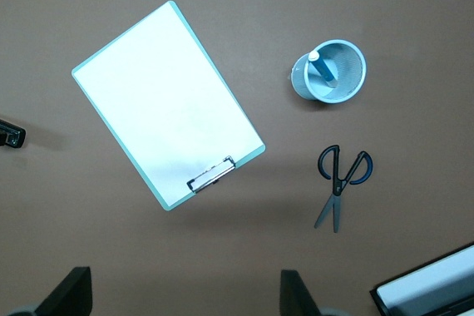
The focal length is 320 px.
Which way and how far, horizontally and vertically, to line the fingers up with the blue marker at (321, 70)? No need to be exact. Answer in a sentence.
To face the blue marker at (321, 70) head-on, the hand should translate 0.18 m to the right and 0.16 m up.
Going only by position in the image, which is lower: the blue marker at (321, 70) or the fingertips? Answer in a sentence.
The fingertips are lower in the image.
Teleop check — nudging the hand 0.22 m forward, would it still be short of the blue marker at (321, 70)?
Yes.
